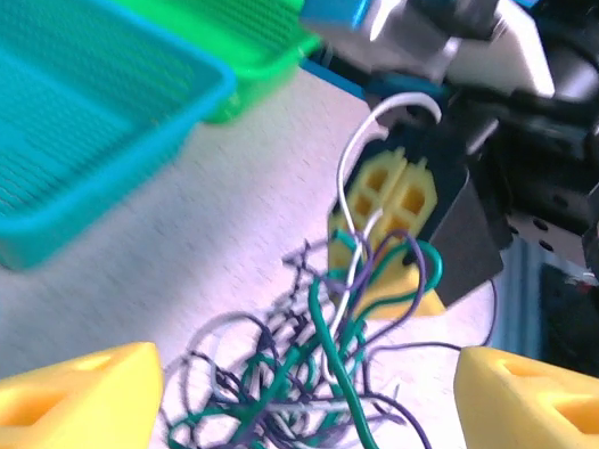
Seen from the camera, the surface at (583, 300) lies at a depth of 43.0 cm.
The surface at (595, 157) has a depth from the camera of 13.8 cm.
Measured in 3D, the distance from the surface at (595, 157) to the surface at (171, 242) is 33.1 cm.
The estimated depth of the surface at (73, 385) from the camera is 7.3 cm.
